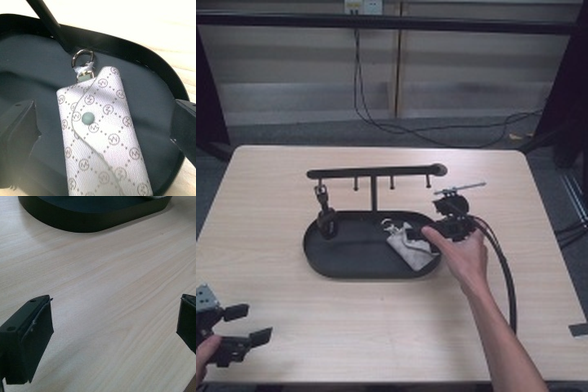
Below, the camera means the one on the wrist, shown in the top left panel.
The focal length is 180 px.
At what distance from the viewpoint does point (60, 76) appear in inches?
7.75

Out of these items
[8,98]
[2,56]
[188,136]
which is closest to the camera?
[188,136]

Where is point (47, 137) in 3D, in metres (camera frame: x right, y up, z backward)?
(-0.051, -0.040, -0.176)

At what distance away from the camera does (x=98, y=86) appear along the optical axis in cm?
15.6

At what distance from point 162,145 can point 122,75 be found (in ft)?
0.244

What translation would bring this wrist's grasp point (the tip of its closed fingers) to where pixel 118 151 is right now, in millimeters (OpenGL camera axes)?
(13, -34, -24)

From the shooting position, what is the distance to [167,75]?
156 millimetres

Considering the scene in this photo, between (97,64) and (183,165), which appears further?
(97,64)

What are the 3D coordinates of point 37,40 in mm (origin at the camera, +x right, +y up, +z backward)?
(-79, 75, -226)

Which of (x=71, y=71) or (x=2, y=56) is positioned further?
(x=2, y=56)

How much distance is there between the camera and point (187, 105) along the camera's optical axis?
0.091 meters

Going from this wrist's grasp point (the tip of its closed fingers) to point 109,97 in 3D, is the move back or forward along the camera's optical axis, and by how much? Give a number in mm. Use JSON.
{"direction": "forward", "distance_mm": 38}

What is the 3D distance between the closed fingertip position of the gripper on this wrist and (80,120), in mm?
42

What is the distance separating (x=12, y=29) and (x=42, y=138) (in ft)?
0.527

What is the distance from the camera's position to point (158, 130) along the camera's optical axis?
6.08 inches

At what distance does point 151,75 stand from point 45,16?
0.371 ft

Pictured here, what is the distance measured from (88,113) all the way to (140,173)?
59 mm

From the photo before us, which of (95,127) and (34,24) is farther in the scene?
(34,24)

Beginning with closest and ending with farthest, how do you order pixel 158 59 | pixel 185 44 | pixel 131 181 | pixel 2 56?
pixel 131 181, pixel 158 59, pixel 185 44, pixel 2 56

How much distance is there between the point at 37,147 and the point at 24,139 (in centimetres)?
10.3

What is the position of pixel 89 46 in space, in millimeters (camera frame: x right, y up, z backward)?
(-10, 57, -198)

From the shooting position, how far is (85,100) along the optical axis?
6.08 inches

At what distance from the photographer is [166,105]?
6.29 inches

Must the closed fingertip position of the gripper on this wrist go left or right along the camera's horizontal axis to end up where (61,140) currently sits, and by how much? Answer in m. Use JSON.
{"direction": "left", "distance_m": 0.038}

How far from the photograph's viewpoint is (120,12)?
0.698 ft

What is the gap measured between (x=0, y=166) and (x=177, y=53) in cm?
17.6

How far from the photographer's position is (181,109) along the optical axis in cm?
9.2
